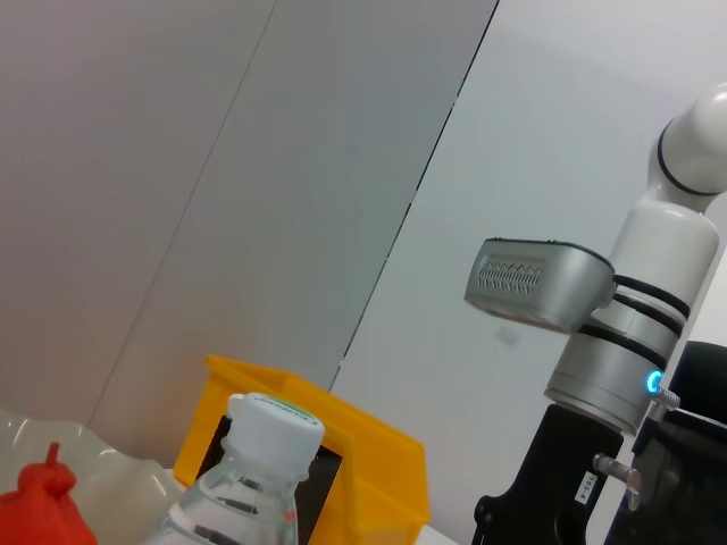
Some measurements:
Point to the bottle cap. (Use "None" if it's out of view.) 273,425
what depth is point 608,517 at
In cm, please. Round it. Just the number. 85
